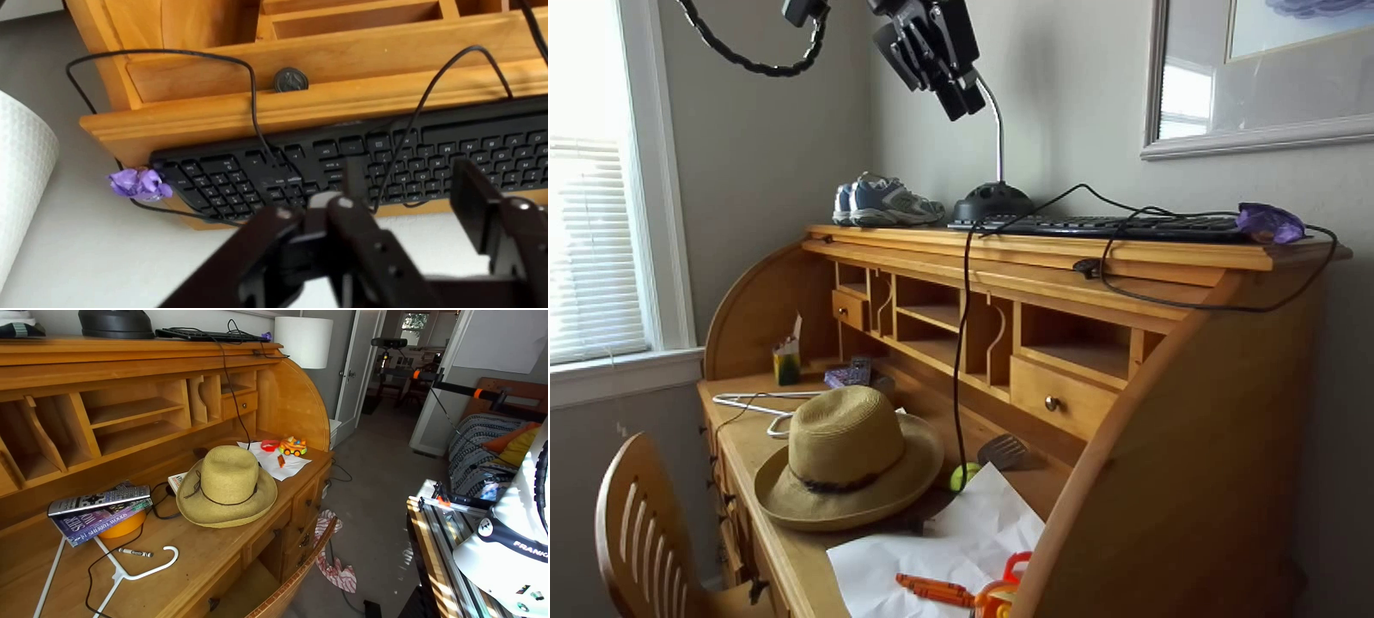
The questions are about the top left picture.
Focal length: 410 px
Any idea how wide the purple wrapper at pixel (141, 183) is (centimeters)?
about 3.0cm
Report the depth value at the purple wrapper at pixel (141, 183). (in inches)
about 15.4in
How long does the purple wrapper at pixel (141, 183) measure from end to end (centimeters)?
about 6.2cm
